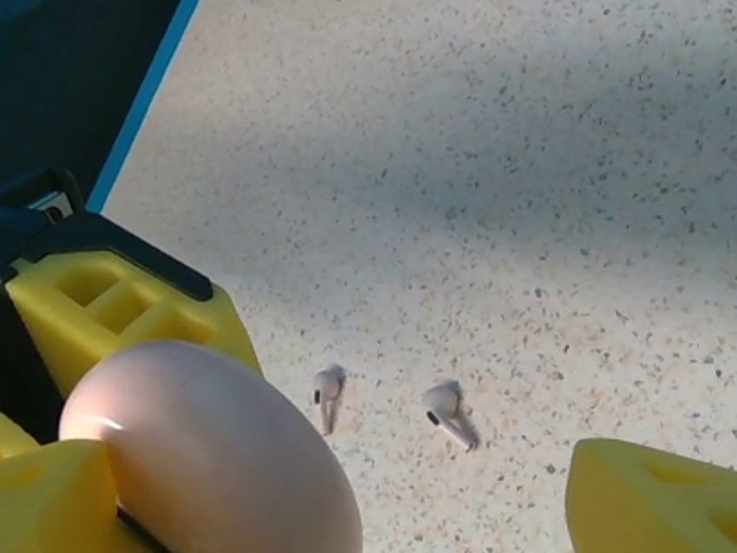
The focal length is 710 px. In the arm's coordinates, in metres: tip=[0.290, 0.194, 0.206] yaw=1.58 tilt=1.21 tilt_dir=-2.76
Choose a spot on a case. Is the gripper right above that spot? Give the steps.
Case: at (228, 467)
Going straight down, the gripper lands at: (340, 474)
Offset right in the picture ≈ -0.005 m
Offset up in the picture ≈ -0.001 m
Picture right, in the arm's axes = (cos(yaw), sin(yaw)) = (cos(1.58), sin(1.58)) = (-0.009, 1.000)
Picture up, in the arm's axes = (-sin(yaw), cos(yaw)) = (-1.000, -0.009)
Move = offset right · picture right + offset up · picture up = -0.005 · (-0.009, 1.000) + (-0.001) · (-1.000, -0.009) = (0.001, -0.005) m
Target = tip + move = (0.290, 0.194) + (0.001, -0.005) = (0.291, 0.189) m
Distance to move = √(0.001² + (-0.005)²) = 0.005 m
Lined up (within 0.02 m)? 0.005 < 0.02, so yes
